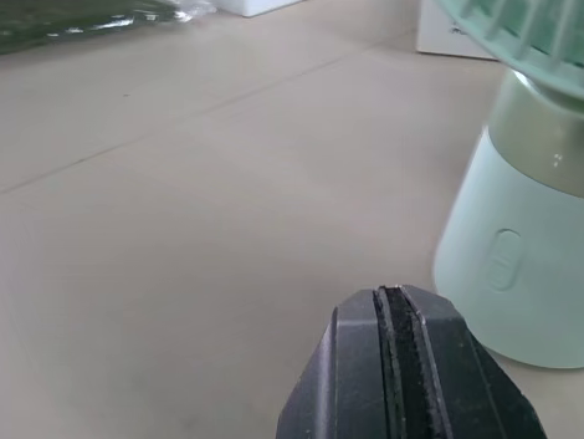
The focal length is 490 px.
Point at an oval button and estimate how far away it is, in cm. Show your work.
Location: (506, 249)
Opposite edges: (496, 290), (512, 230)
Apparent span = √((512 - 496)² + (290 - 230)²) = 62 px
Physical span ≈ 2.1 cm
Depth = focal length × physical span / apparent span = 490 × 2.1 / 62 = 16.6 cm
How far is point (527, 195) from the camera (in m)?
0.145
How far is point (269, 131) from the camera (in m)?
0.267
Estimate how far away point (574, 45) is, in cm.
10.0
